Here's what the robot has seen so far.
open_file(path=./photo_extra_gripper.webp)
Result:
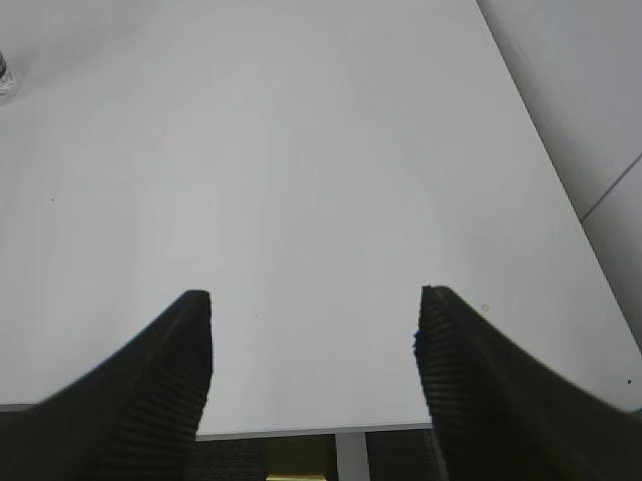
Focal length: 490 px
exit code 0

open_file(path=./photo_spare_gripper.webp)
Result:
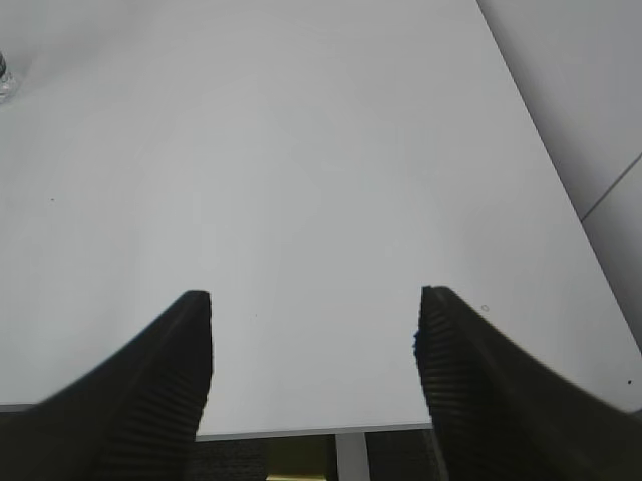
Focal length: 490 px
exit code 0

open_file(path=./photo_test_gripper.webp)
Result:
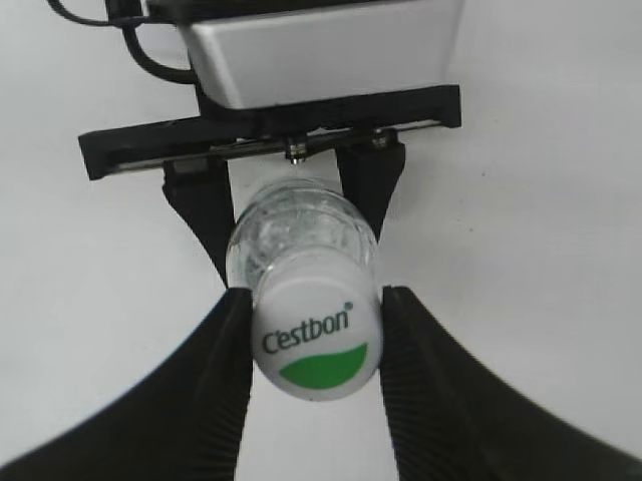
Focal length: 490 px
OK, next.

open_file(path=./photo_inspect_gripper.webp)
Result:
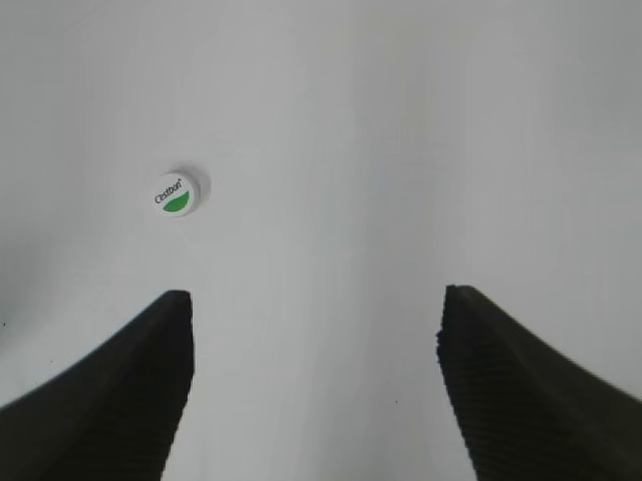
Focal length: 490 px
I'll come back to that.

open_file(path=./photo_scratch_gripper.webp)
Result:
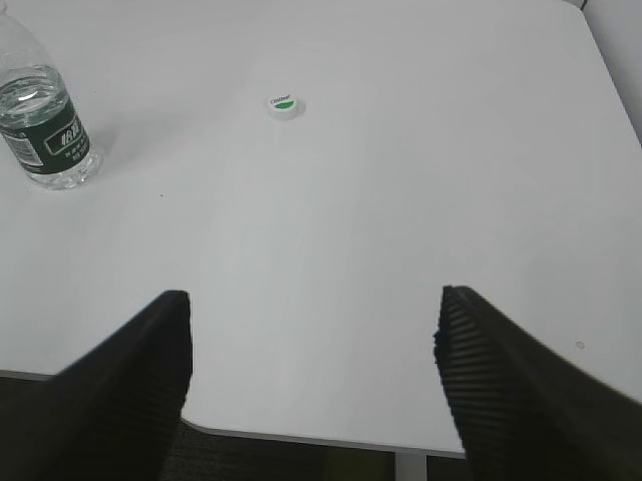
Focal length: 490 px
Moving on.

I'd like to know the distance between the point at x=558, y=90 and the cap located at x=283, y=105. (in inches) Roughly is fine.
~12 in

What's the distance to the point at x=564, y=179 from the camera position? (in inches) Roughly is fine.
~19 in

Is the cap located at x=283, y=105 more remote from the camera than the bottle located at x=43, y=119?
yes

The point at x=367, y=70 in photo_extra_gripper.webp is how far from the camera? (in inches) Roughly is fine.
~22 in

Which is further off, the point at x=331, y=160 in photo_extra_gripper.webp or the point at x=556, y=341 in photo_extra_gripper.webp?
the point at x=331, y=160 in photo_extra_gripper.webp

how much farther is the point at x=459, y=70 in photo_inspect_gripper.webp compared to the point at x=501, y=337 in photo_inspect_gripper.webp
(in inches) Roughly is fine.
~10 in

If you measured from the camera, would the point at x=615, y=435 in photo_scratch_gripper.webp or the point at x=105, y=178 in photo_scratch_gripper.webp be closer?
the point at x=615, y=435 in photo_scratch_gripper.webp

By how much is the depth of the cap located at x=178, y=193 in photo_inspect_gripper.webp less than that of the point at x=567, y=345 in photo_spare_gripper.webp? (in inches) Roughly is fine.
2 in

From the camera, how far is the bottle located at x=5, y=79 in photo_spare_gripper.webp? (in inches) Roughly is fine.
~19 in

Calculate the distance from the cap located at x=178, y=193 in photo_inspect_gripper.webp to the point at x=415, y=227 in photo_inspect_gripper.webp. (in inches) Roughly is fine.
~7 in

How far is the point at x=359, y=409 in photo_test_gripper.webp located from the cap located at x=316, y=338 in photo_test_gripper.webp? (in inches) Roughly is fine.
~9 in

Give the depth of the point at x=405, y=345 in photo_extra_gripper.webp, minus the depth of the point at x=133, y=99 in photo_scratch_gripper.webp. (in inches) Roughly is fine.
-6 in

